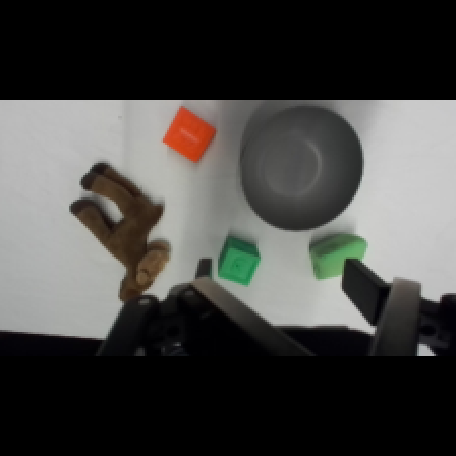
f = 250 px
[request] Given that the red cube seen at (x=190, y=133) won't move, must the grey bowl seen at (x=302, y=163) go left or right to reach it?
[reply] left
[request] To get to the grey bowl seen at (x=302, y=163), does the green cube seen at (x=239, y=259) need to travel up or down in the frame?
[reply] up
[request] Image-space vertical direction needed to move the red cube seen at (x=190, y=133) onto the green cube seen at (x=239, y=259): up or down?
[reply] down
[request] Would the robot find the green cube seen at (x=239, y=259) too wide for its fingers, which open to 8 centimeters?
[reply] no
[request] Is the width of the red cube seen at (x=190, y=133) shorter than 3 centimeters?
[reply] no
